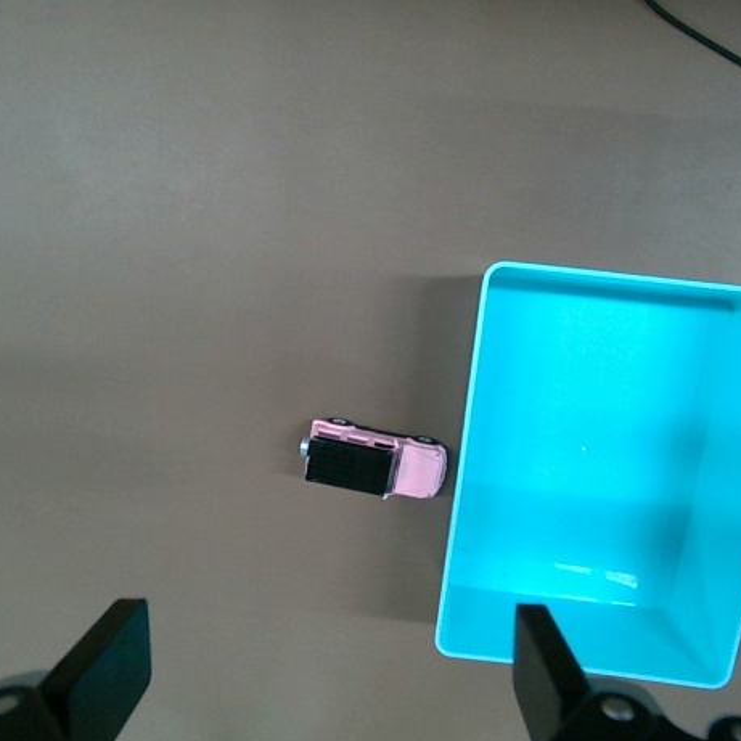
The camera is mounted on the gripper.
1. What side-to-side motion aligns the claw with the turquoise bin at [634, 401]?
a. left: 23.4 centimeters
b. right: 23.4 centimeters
b
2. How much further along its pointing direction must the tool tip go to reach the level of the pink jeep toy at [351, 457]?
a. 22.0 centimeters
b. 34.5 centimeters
b
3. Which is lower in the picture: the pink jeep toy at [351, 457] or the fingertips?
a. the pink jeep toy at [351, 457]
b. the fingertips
b
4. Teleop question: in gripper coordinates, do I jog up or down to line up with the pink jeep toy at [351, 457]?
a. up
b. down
b
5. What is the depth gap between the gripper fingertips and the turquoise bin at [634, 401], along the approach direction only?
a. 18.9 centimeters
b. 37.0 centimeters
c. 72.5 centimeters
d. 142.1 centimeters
b
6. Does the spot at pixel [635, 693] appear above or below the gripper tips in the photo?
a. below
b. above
a
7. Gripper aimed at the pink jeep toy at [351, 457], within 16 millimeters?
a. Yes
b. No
b
